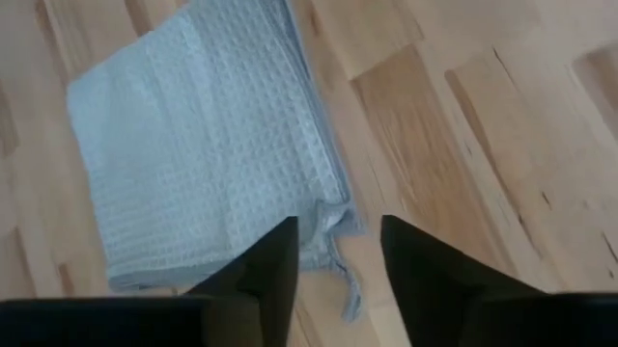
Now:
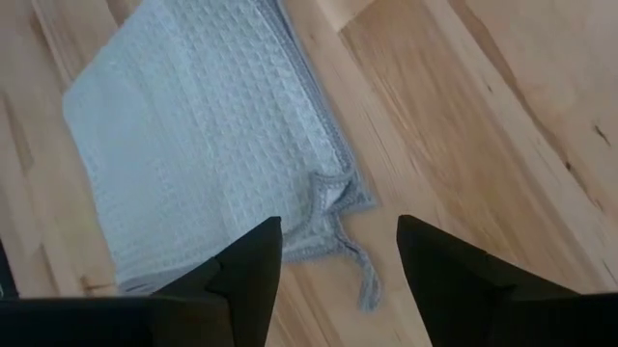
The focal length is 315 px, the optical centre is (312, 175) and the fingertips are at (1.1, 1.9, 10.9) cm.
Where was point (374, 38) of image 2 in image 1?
[381, 92]
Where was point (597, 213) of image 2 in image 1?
[536, 258]
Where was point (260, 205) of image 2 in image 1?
[263, 221]
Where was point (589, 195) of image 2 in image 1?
[533, 243]
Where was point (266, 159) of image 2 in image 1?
[273, 181]
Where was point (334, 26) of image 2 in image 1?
[348, 75]
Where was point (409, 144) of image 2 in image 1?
[401, 186]
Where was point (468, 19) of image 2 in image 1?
[459, 94]
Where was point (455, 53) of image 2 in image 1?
[446, 118]
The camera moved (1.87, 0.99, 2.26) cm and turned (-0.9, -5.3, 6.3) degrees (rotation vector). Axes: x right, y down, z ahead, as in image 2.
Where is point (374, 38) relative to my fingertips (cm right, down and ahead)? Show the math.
In image 1: (381, 92)
Lens distortion: small
With the camera's turn undone = (381, 92) rotated by (0.9, 5.3, -6.3) degrees = (402, 76)
Shift in y = 76 - 38 = 38 px
Pixels from centre = 76 - 175 = -99 px
Depth = (focal length × move down - pixels from centre × move ahead) / shift = (315 × 0.99 - (-99) × 2.26) / 38 = (311.85 - (-223.74)) / 38 = 535.59 / 38 = 14.1 cm
Right of the camera = (x - centre x) × depth / focal length = (374 - 312) × 14.1 / 315 = 2.8 cm
Down from the camera = (y - centre y) × depth / focal length = (38 - 175) × 14.1 / 315 = -6.1 cm
Offset = (right, down, depth) - fingertips = (2.8, -6.1, 14.1) - (1.1, 1.9, 10.9) = (1.7, -8.0, 3.2) cm
Would closing now pinch that exact spot? no
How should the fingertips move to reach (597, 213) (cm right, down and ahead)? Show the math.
In image 1: (536, 258)
Lens distortion: small, but the parallax is too slight for a reliable depth
Depth ≈ 10.1 cm
Right of the camera ≈ 9.3 cm
Down from the camera ≈ 1.2 cm
Offset = (right, down, depth) - fingertips = (9.3, 1.2, 10.1) - (1.1, 1.9, 10.9) = (8.2, -0.7, -0.8) cm
Would closing now pinch that exact spot? no
